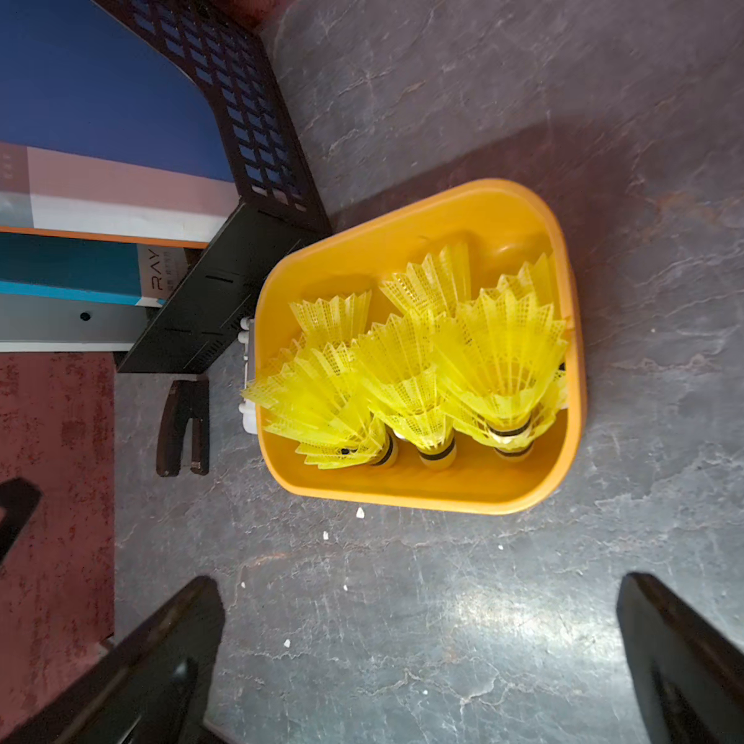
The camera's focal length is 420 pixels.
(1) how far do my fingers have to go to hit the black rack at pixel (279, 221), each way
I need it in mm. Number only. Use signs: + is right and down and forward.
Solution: (-114, -34, 284)
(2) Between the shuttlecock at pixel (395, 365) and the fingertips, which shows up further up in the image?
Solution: the shuttlecock at pixel (395, 365)
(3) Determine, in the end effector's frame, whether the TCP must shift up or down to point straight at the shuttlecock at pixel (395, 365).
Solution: down
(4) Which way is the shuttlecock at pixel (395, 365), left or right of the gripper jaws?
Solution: left
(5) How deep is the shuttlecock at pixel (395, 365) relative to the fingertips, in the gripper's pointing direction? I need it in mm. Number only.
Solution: 155
